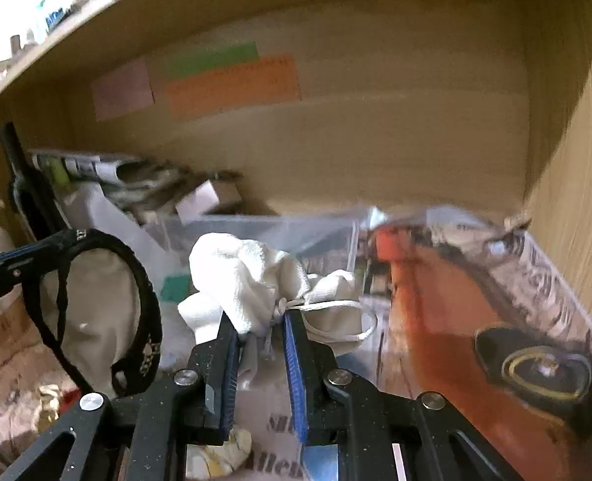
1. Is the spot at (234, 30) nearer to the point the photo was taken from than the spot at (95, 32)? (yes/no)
No.
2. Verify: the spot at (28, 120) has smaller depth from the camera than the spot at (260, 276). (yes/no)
No.
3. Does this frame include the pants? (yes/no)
No.
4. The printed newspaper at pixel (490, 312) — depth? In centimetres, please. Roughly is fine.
Around 26 centimeters.
